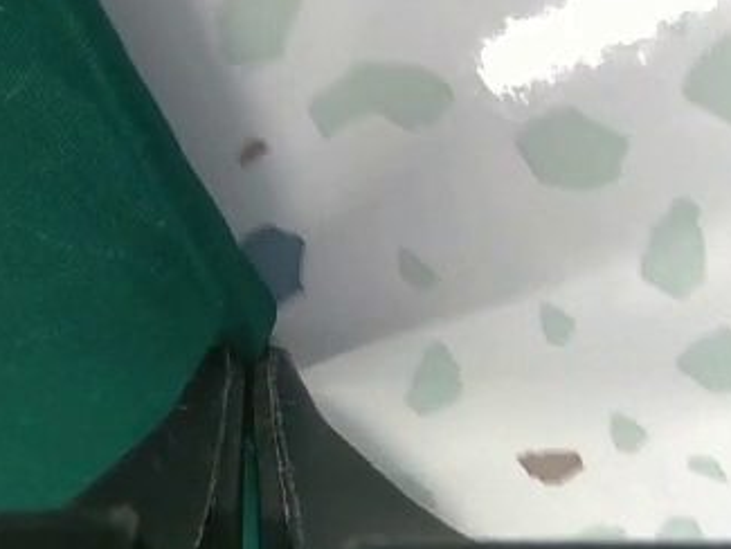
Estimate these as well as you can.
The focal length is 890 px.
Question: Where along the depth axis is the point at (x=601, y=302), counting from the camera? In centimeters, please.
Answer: around 14.6 cm

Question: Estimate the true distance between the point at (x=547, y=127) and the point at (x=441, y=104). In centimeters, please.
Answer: around 1.5 cm

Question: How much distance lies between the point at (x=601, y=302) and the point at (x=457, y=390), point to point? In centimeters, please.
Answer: around 2.8 cm

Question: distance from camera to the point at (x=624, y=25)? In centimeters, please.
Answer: around 12.0 cm

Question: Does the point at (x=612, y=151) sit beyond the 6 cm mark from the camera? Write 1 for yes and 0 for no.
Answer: 1

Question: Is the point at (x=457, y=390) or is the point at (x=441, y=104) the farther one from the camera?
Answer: the point at (x=457, y=390)

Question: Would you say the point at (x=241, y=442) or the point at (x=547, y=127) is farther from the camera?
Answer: the point at (x=547, y=127)

